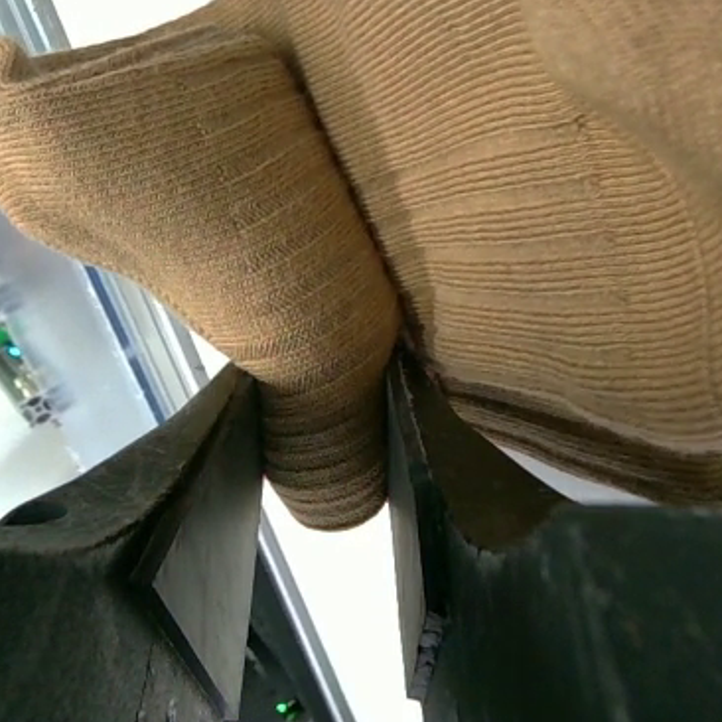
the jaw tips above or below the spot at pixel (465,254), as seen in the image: below
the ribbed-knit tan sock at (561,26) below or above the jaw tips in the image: above
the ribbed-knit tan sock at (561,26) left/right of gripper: right
